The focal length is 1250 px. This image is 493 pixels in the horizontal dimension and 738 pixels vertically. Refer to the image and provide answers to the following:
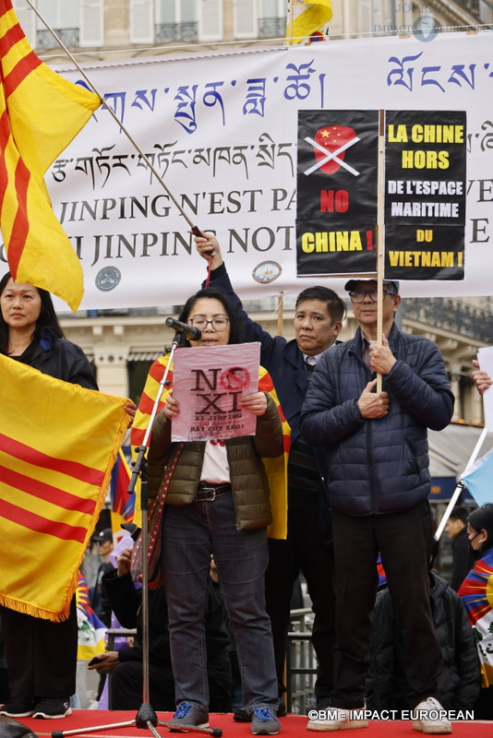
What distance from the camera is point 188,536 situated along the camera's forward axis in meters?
5.66

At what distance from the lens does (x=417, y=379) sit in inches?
221

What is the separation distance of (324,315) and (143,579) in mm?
1948

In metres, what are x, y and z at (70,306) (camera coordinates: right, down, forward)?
(-0.89, -0.31, 6.29)

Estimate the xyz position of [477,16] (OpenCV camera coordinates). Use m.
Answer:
(3.57, -5.45, 19.23)

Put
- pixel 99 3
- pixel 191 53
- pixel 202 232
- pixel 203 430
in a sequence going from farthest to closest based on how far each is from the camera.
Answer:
pixel 99 3 > pixel 191 53 > pixel 202 232 > pixel 203 430

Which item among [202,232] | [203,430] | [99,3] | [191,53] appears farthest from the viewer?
[99,3]

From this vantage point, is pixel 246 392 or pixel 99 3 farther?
pixel 99 3

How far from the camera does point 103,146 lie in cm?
782

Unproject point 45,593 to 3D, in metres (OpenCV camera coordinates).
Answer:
(-0.98, 1.10, 6.10)

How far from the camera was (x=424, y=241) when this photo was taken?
659cm

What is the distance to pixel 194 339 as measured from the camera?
5.63 metres

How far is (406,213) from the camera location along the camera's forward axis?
655 cm

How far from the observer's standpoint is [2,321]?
6.36 meters

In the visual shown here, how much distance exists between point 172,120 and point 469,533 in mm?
3276

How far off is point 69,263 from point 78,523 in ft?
4.30

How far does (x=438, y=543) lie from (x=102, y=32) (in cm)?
2609

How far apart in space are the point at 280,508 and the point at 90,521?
1033 millimetres

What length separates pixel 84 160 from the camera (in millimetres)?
7809

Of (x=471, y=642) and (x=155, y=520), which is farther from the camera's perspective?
(x=471, y=642)

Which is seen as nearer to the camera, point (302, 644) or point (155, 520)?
point (155, 520)

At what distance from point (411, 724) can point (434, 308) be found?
26641 mm

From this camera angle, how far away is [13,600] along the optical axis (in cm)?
611
